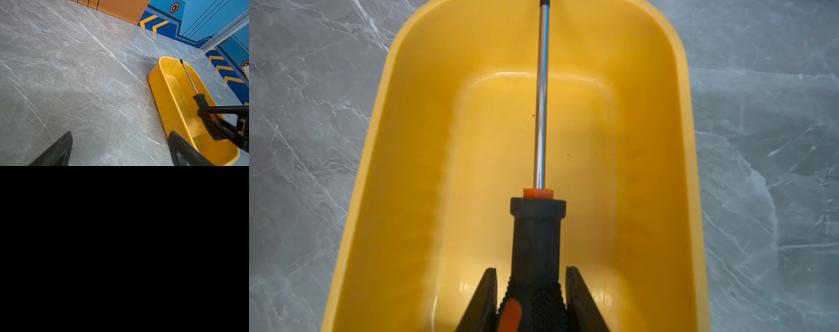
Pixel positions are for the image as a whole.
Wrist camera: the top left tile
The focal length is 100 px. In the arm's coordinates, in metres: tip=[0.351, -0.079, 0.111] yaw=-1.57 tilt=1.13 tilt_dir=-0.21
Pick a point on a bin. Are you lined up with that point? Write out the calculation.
Bin: pixel (159, 93)
Going straight down, the gripper lands at: (98, 146)
Gap right in the image ≈ 0.133 m
Gap up in the image ≈ 0.106 m
Image right, in the arm's axes = (cos(yaw), sin(yaw)) = (cos(-1.57), sin(-1.57)) = (0.001, -1.000)
Image up, in the arm's axes = (-sin(yaw), cos(yaw)) = (1.000, 0.001)
Move = gap right × image right + gap up × image up = 0.133 × (0.001, -1.000) + 0.106 × (1.000, 0.001) = (0.106, -0.133) m
Goal = tip + move = (0.351, -0.079) + (0.106, -0.133) = (0.457, -0.212) m
Distance to move = √(0.106² + (-0.133)²) = 0.170 m
Lined up (within 0.02 m)? 0.170 ≥ 0.02, so no
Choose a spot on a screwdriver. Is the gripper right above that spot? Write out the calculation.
Screwdriver: pixel (189, 77)
Going straight down, the gripper lands at: (98, 146)
Gap right in the image ≈ 0.247 m
Gap up in the image ≈ 0.171 m
Image right, in the arm's axes = (cos(yaw), sin(yaw)) = (cos(-1.57), sin(-1.57)) = (0.001, -1.000)
Image up, in the arm's axes = (-sin(yaw), cos(yaw)) = (1.000, 0.001)
Move = gap right × image right + gap up × image up = 0.247 × (0.001, -1.000) + 0.171 × (1.000, 0.001) = (0.171, -0.247) m
Goal = tip + move = (0.351, -0.079) + (0.171, -0.247) = (0.522, -0.326) m
Distance to move = √(0.171² + (-0.247)²) = 0.300 m
Lined up (within 0.02 m)? 0.300 ≥ 0.02, so no
